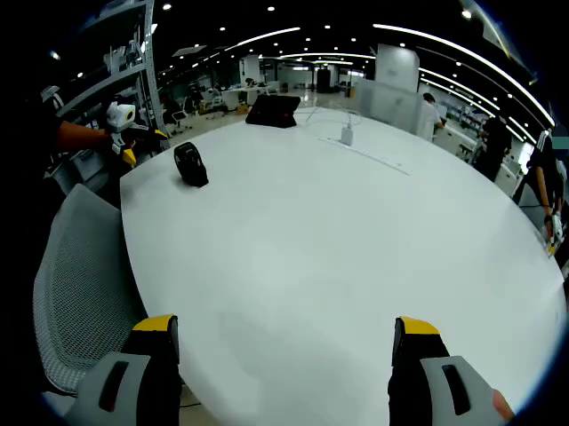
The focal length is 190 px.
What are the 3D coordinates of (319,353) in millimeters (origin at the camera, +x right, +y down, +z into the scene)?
(32, 124, 152)

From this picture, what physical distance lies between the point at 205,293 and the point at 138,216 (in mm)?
256

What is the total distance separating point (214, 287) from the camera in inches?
8.02

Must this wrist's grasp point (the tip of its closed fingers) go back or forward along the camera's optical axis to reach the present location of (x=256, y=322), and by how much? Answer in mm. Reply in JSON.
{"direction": "forward", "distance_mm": 50}

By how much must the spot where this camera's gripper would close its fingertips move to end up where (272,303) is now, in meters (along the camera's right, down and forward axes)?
(-0.019, 0.021, 0.067)

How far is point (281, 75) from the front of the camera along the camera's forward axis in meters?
4.27

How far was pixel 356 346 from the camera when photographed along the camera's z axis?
0.506 feet

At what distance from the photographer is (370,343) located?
0.15 meters

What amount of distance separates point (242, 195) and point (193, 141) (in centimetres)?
43.5

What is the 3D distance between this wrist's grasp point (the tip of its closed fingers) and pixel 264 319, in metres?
0.07

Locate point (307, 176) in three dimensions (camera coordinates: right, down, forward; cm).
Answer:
(4.1, -10.1, 36.4)

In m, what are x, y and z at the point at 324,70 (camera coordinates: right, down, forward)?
(1.125, -4.680, 4.113)

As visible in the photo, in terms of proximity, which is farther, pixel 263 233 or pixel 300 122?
pixel 300 122

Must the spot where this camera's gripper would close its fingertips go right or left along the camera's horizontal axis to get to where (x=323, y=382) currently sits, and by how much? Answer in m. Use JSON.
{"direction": "right", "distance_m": 0.031}

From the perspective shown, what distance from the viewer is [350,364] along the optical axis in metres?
0.14

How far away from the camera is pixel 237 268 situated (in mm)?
222

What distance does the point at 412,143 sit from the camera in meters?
0.58

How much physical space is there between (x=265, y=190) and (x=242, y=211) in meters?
0.07

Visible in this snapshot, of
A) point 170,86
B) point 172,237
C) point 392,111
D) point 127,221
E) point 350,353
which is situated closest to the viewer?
point 350,353

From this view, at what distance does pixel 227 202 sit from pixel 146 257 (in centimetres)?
16.7

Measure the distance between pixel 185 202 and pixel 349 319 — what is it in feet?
1.08

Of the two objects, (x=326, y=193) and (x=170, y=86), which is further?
(x=170, y=86)

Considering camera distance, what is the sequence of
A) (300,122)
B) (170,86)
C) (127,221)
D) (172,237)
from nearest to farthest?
(172,237) < (127,221) < (300,122) < (170,86)

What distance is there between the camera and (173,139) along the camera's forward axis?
2.59 metres

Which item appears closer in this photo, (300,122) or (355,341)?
(355,341)

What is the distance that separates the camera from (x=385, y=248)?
0.24 m

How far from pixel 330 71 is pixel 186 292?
249.48 inches
